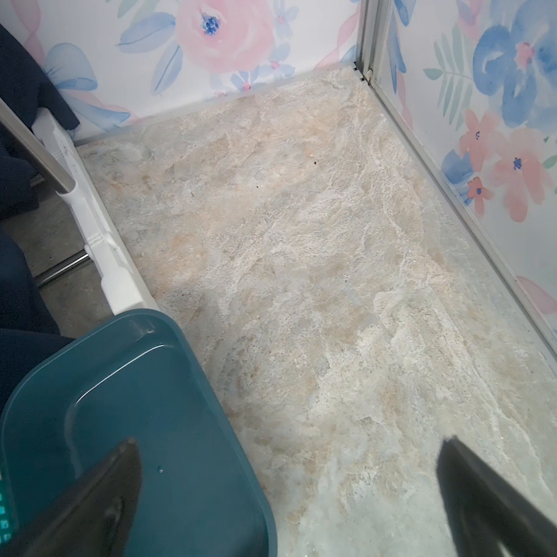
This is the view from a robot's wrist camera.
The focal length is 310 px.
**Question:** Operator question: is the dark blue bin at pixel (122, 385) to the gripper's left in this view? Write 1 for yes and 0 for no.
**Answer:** 1

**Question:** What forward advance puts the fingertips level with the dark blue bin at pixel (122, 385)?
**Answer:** The dark blue bin at pixel (122, 385) is 18.1 cm ahead.

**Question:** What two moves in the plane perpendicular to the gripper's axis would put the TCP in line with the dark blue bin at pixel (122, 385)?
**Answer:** To center the dark blue bin at pixel (122, 385) on the tool axis, the gripper moves 18.3 cm left and 15.1 cm down.

